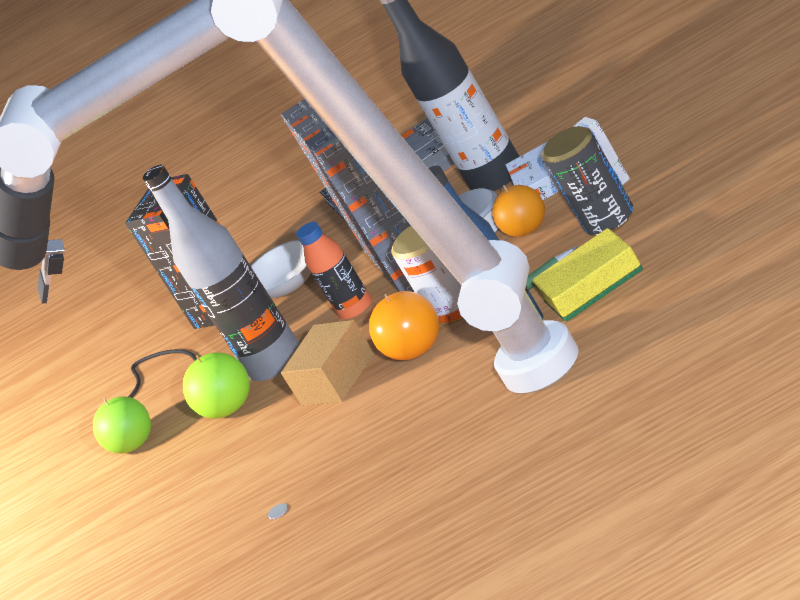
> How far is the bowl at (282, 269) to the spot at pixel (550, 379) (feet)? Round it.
About 2 feet
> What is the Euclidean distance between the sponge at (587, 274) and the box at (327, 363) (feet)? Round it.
About 1 foot
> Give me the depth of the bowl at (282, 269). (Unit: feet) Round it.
About 15 feet
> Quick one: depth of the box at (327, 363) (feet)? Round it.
About 14 feet
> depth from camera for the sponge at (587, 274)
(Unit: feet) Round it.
About 13 feet
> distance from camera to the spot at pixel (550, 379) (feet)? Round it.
About 13 feet
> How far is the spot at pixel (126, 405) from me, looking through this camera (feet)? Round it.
About 14 feet
